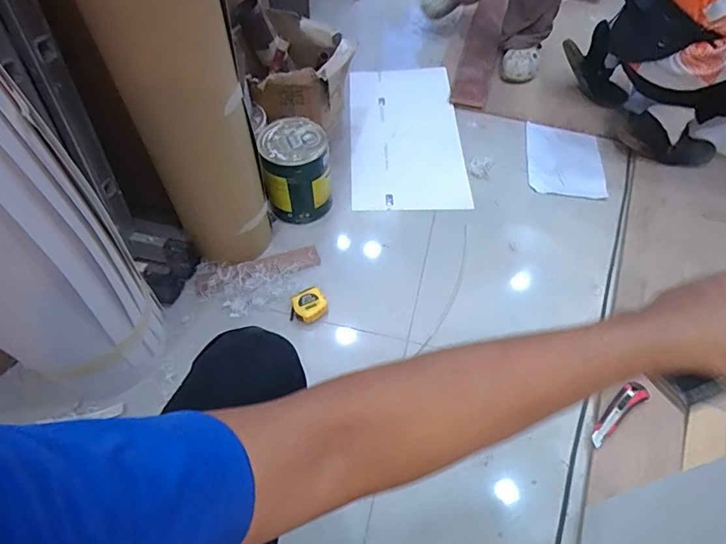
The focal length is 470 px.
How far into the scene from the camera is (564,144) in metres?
1.340

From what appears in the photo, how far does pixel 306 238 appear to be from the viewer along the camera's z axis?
3.841 ft

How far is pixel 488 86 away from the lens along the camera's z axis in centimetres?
143.0

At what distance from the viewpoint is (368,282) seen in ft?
3.586

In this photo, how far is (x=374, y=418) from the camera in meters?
0.302

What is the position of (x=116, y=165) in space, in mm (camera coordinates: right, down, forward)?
(-650, -280, 1234)

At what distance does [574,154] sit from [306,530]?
1.160 meters

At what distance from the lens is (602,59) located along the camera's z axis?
4.407 feet

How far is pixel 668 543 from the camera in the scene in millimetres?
550

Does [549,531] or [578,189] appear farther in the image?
[578,189]

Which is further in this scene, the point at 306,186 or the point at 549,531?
the point at 306,186

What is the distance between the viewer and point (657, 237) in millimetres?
1157

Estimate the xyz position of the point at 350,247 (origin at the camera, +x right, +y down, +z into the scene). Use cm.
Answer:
(-3.2, -5.9, 113.4)

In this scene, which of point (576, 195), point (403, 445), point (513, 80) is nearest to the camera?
point (403, 445)

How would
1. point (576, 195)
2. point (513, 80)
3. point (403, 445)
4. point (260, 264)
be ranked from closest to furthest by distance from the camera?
point (403, 445)
point (260, 264)
point (576, 195)
point (513, 80)

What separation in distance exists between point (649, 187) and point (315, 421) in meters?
1.248

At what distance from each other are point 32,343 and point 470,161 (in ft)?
3.475

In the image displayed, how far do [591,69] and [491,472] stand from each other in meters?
1.184

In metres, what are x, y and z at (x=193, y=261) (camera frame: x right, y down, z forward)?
(-0.382, -0.024, 1.055)

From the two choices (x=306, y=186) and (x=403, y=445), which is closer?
(x=403, y=445)

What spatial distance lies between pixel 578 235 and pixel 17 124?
1172 millimetres

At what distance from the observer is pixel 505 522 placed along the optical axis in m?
0.806

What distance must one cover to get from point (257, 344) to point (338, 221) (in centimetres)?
67.0
